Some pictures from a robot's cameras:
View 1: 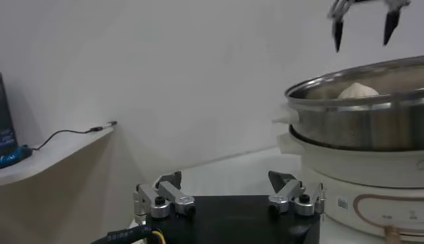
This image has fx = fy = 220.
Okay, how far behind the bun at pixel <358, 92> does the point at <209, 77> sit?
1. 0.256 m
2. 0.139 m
1
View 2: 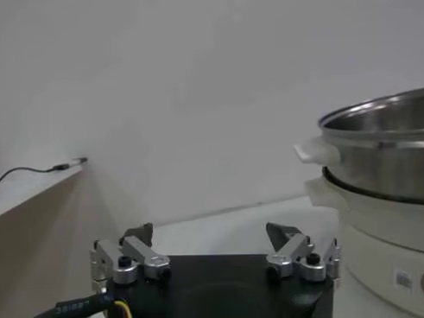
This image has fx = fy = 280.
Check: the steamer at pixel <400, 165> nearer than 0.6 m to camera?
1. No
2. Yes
2
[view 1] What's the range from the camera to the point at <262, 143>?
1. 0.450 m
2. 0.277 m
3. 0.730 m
3
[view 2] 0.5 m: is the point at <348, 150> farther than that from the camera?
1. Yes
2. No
2
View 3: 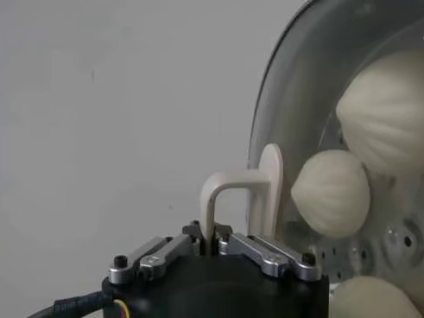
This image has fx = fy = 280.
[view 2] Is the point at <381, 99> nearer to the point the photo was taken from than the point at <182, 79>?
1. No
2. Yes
2
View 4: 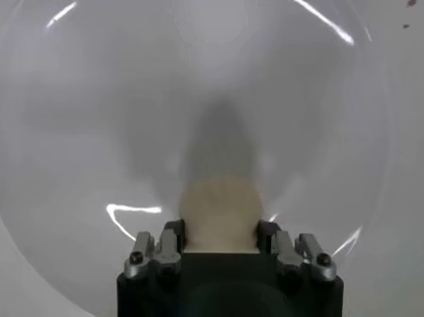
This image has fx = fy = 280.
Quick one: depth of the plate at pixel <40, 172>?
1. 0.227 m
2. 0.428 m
1
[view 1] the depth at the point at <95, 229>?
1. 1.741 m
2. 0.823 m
2
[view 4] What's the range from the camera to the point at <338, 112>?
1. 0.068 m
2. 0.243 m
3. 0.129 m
2
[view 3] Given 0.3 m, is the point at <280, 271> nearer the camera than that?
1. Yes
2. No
1
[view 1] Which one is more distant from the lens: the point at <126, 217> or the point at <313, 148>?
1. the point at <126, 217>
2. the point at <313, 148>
1
